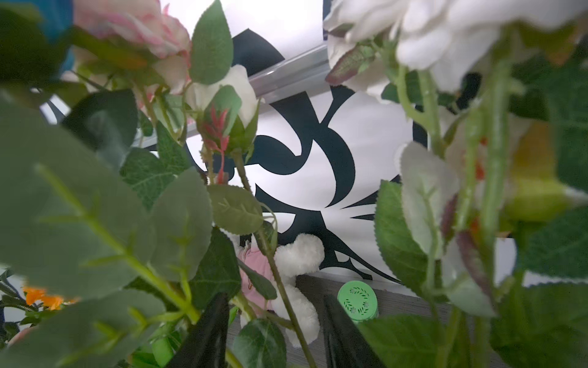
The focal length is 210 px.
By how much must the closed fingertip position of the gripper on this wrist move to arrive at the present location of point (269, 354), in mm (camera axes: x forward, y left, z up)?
(11, 8, -31)

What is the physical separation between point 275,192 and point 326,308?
0.328 metres

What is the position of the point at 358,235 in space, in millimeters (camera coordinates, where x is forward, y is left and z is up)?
(382, -140, -87)

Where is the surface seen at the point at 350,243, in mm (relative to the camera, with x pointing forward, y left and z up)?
(402, -132, -106)

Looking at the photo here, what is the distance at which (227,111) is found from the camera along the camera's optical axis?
12.9cm

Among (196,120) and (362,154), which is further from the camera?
(362,154)

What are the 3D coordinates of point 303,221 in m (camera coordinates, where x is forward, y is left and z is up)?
(0.421, -0.042, -0.068)

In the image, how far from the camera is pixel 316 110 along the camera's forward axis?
0.879ft

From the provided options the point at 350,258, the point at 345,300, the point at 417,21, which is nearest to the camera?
the point at 417,21

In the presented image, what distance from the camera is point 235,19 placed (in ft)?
0.763

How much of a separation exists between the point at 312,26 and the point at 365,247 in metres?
0.343

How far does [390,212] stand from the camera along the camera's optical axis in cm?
11.4

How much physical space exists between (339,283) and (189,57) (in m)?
0.464

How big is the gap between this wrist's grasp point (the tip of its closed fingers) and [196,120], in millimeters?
113

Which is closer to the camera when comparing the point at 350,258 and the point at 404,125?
the point at 404,125

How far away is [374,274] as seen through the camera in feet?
1.389

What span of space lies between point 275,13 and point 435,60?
0.205 metres

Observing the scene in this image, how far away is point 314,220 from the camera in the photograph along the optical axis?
40.7 centimetres

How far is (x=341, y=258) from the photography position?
0.443m

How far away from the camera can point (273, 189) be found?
1.314ft

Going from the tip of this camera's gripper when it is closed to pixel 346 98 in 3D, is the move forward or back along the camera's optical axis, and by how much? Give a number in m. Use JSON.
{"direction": "forward", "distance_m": 0.150}

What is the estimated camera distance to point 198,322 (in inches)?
2.92

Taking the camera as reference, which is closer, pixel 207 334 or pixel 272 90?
pixel 207 334

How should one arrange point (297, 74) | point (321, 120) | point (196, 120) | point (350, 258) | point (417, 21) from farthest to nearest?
point (350, 258) → point (321, 120) → point (297, 74) → point (196, 120) → point (417, 21)

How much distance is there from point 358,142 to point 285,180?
0.477 ft

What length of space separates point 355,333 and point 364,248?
36.1cm

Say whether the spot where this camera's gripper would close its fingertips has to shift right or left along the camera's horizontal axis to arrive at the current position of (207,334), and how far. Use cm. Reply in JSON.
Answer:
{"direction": "left", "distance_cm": 2.6}
